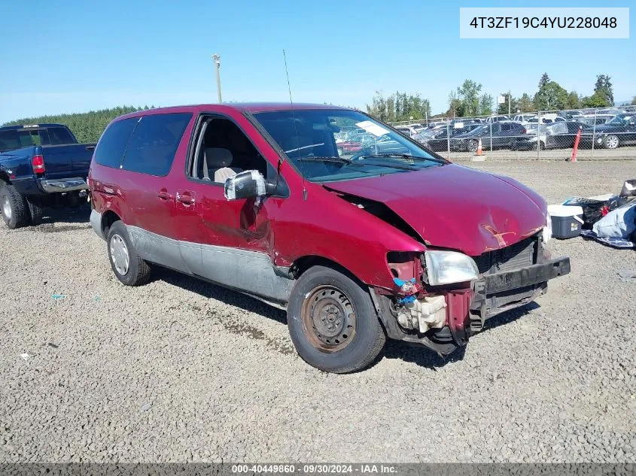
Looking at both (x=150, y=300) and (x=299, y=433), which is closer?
(x=299, y=433)

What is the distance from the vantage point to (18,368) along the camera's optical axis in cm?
423

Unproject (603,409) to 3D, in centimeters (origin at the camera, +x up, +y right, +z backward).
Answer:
(-102, 169, -322)

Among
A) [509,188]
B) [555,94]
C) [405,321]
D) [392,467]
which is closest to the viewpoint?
[392,467]

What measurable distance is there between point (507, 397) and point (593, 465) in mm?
714

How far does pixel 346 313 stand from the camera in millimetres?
3684

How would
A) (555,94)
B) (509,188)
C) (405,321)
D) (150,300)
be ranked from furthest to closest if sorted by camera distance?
(555,94), (150,300), (509,188), (405,321)

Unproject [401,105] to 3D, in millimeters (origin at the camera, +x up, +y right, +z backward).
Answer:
(14937, 9421, -61250)

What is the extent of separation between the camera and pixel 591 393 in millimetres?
3404

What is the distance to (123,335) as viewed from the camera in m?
4.80

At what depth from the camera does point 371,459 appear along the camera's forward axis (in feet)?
9.54

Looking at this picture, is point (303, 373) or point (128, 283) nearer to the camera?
point (303, 373)

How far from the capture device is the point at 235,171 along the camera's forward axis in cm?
486

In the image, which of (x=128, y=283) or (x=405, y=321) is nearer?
(x=405, y=321)

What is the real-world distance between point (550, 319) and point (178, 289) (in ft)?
12.5

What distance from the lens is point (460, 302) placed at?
335 cm

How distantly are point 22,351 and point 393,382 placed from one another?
10.1 ft

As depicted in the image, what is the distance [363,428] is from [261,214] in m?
1.73

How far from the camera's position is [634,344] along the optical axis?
13.1 feet

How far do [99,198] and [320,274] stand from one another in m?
3.60

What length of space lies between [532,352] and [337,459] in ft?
6.09

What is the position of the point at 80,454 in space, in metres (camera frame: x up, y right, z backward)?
(-1.23, -1.35, -3.08)

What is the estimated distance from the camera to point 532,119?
28.8 m
